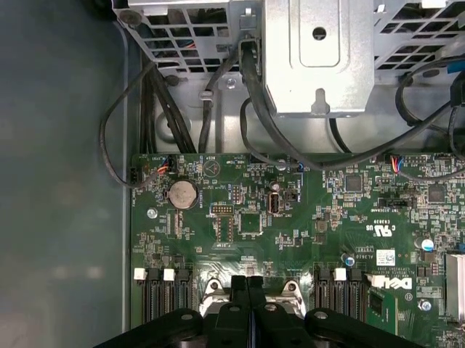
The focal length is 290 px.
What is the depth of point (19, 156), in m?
0.110
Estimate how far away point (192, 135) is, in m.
0.230
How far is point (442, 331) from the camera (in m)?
0.200
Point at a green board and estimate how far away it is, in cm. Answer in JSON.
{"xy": [360, 212], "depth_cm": 20.5}
